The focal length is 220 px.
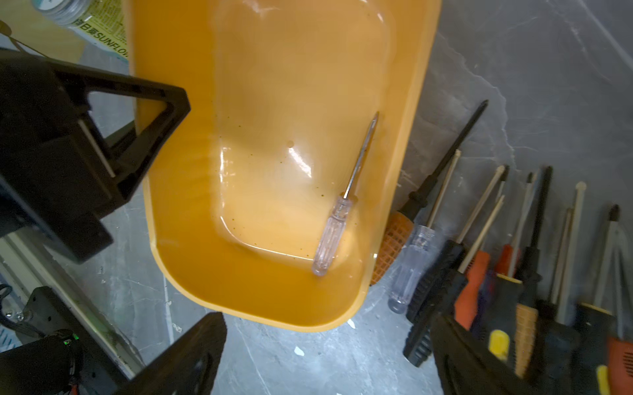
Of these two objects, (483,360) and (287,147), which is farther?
(287,147)

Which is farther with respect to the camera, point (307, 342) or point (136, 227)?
point (136, 227)

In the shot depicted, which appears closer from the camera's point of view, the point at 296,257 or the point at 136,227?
the point at 296,257

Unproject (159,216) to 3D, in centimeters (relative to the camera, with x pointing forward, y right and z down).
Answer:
(16.9, -12.3, 1.2)

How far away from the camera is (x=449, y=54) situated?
0.210 meters

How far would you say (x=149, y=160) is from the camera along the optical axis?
0.141m

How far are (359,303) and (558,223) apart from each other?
0.573 feet

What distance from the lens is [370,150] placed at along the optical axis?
192mm

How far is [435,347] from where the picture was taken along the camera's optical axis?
95 millimetres

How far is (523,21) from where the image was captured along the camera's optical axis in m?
0.198

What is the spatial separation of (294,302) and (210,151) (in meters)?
0.147

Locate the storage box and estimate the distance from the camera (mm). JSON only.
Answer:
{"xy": [178, 219], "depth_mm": 185}

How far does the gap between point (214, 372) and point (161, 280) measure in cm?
22.0

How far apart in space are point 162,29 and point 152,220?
0.404 feet

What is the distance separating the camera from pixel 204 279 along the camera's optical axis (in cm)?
18.8

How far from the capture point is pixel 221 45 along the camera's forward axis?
18.8cm

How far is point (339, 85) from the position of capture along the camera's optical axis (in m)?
0.187

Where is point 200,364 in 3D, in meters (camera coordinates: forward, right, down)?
(0.085, -0.046, 0.059)
